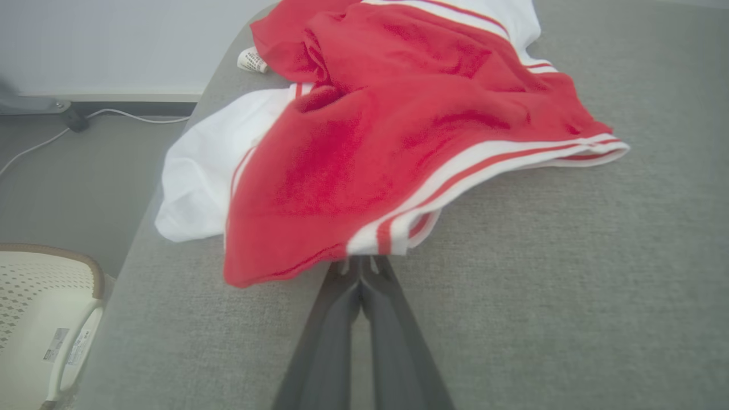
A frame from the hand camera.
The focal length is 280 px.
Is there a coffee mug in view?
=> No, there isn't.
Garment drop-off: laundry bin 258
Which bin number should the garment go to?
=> Laundry bin 258.
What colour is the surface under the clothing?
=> The surface under the clothing is grey.
Please give distance of the spot at pixel (154, 372) from the small white tag located at (251, 60). Roughly is fine.
=> Straight line: 215 mm.
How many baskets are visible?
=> There is one basket visible.
